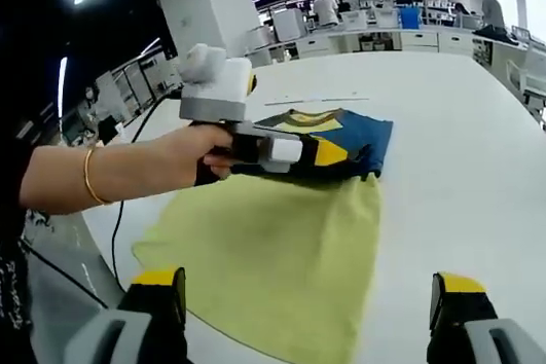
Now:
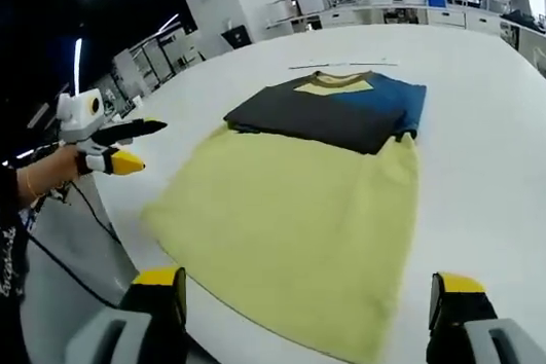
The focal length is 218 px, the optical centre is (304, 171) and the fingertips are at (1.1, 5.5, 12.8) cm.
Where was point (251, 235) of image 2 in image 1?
[235, 268]
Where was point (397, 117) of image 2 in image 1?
[363, 156]
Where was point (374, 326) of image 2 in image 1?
[344, 342]
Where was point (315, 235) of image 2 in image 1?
[290, 267]
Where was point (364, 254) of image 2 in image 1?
[333, 282]
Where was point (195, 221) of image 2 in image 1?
[185, 256]
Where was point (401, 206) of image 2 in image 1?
[365, 239]
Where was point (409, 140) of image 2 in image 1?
[373, 179]
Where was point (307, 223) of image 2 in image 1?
[284, 256]
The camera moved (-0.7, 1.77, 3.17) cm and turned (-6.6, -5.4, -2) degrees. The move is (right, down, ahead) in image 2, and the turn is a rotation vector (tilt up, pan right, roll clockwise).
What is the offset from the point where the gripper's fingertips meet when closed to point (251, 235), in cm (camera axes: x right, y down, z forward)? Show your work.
In image 1: (235, 268)
Lens distortion: too large to triangulate
Estimated depth ≈ 20.7 cm
Right of the camera ≈ -5.3 cm
Down from the camera ≈ 6.4 cm
From the fingertips = (right, down, depth) - fingertips = (-5.3, 6.4, 20.7) - (1.1, 5.5, 12.8) = (-6.4, 0.9, 7.9) cm
If I closed now, would that point be between the fingertips? no
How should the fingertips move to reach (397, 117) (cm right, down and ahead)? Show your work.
In image 1: (363, 156)
Lens distortion: too large to triangulate
Estimated depth ≈ 26.5 cm
Right of the camera ≈ 12.4 cm
Down from the camera ≈ -7.2 cm
From the fingertips = (right, down, depth) - fingertips = (12.4, -7.2, 26.5) - (1.1, 5.5, 12.8) = (11.3, -12.7, 13.7) cm
If I closed now, would that point be between the fingertips? no
